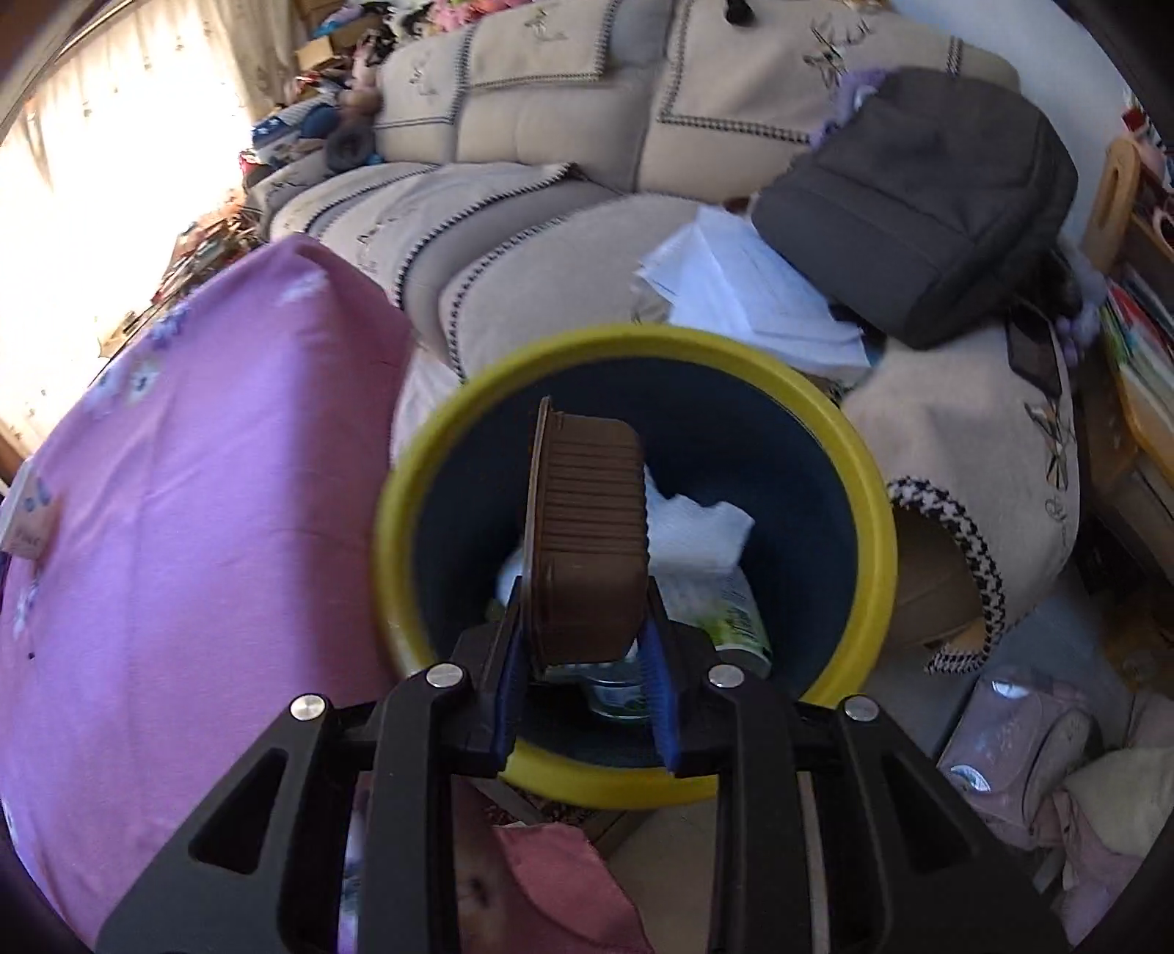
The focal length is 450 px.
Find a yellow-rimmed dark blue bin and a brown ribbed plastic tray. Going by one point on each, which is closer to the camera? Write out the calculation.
Yellow-rimmed dark blue bin: at (731, 425), depth ≈ 24.9 cm
Brown ribbed plastic tray: at (585, 548), depth ≈ 10.9 cm
Compare the depths: 10.9 < 24.9
Closer to the camera: brown ribbed plastic tray
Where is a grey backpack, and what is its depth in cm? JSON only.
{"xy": [882, 200], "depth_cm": 33.4}
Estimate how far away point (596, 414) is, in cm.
26.7
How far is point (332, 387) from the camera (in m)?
0.21
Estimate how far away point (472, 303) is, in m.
0.66
